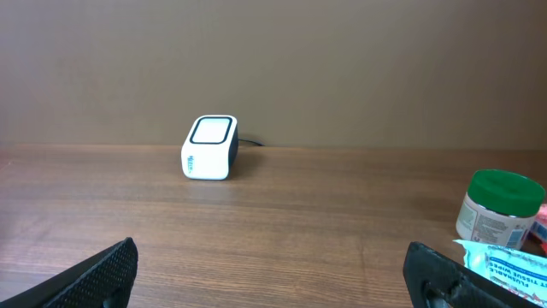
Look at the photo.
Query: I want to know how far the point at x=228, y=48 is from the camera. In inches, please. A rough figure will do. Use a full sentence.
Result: Relative to the camera, the point at x=228, y=48 sits at a depth of 22 in.
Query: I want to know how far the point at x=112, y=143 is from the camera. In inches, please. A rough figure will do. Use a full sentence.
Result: Relative to the camera, the point at x=112, y=143 sits at a depth of 28 in.
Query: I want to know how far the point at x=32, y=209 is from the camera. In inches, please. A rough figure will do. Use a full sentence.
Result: Relative to the camera, the point at x=32, y=209 sits at a depth of 18 in.
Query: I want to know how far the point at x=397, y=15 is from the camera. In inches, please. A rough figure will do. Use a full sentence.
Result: Relative to the camera, the point at x=397, y=15 sits at a depth of 20 in.
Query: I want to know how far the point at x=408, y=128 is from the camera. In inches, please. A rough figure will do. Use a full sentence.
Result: Relative to the camera, the point at x=408, y=128 sits at a depth of 24 in.
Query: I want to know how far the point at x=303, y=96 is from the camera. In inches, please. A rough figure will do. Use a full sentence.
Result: Relative to the camera, the point at x=303, y=96 sits at a depth of 23 in.
